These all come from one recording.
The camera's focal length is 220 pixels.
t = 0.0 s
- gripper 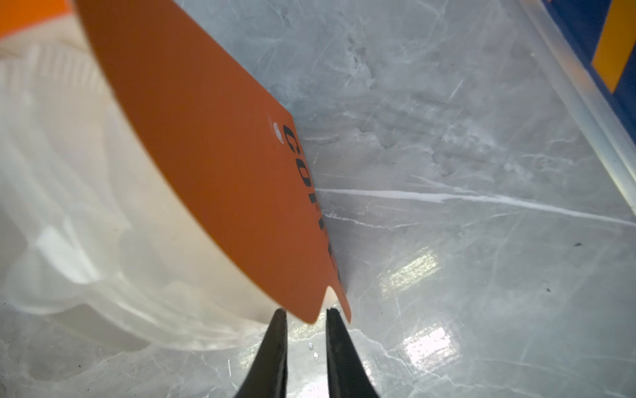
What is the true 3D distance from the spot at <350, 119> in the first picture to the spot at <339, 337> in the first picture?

That's roughly 12.5 centimeters.

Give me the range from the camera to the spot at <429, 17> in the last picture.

About 14.9 centimeters.

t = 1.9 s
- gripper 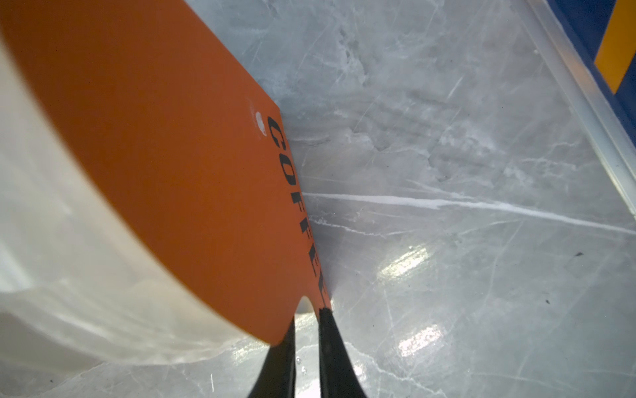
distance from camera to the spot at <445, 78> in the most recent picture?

Approximately 13.7 centimeters.

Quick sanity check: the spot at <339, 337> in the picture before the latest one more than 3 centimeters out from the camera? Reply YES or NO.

YES

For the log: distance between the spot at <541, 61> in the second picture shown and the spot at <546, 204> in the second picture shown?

approx 7.9 centimeters

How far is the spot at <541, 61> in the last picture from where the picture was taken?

13.1 centimeters.

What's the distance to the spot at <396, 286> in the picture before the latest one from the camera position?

About 15.1 centimeters from the camera.

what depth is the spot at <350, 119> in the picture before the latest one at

The camera is 15.6 centimeters from the spot at <350, 119> in the picture before the latest one.

